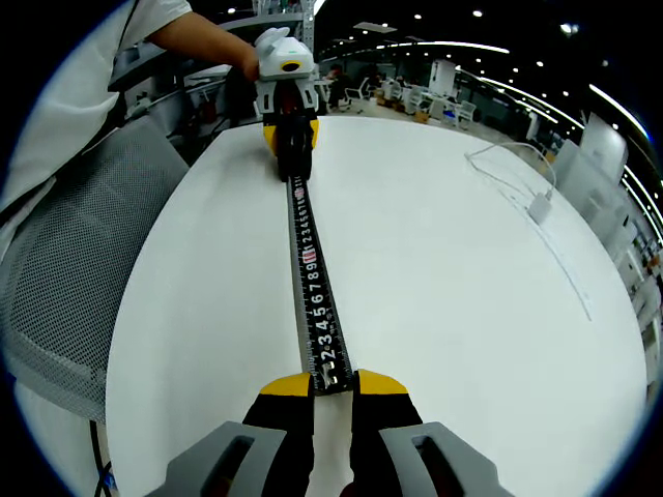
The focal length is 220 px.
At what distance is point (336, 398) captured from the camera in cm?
11.0

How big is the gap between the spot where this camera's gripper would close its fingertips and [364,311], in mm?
45

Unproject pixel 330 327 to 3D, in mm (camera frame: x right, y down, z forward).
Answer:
(-2, 42, 137)

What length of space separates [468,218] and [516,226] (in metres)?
0.11

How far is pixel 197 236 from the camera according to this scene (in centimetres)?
19.7

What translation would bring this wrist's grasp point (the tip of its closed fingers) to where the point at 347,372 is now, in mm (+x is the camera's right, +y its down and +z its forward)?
(3, -1, -14)

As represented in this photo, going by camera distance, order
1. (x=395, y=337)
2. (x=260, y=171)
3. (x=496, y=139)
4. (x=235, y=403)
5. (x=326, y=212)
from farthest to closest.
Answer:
1. (x=496, y=139)
2. (x=260, y=171)
3. (x=326, y=212)
4. (x=395, y=337)
5. (x=235, y=403)

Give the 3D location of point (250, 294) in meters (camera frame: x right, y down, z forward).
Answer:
(-0.065, 0.024, 0.160)

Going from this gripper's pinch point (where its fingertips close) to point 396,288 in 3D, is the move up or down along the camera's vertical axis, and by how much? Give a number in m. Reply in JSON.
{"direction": "up", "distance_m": 0.041}

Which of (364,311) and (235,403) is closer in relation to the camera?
(235,403)

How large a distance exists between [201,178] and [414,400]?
0.38 meters

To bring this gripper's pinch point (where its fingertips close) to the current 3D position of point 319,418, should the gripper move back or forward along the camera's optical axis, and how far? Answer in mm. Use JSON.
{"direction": "back", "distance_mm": 19}

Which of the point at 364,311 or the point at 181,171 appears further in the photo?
the point at 181,171

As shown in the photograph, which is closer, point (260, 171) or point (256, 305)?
point (256, 305)

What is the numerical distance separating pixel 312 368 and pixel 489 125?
5.95m

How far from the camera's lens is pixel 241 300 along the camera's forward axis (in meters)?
0.15

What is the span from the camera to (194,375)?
0.373 feet

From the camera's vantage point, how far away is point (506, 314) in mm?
157

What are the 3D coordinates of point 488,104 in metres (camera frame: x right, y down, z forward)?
(3.533, -3.644, 3.059)

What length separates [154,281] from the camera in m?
0.16

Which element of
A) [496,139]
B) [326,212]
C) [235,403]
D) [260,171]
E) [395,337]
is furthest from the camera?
[496,139]

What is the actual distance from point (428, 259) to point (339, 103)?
13.230 ft

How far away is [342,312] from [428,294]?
0.242 ft

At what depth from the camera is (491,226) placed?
241mm

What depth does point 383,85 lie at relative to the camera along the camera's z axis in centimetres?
325.2

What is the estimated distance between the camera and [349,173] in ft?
0.94

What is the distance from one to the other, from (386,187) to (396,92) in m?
4.47
